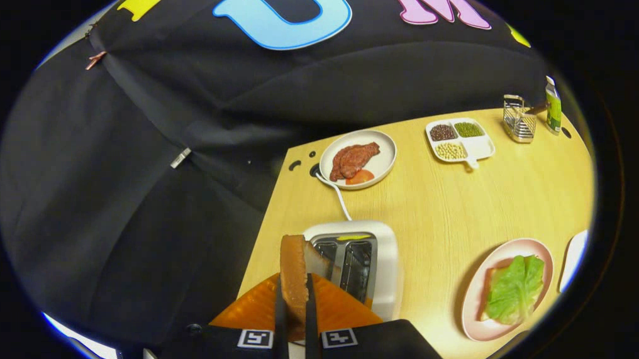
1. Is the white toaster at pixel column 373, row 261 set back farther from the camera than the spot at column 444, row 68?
No
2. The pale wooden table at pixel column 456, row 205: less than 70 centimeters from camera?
Yes
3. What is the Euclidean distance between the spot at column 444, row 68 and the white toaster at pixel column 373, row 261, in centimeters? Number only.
57.9
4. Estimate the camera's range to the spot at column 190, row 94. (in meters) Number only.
0.547
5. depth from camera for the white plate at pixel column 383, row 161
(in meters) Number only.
0.485
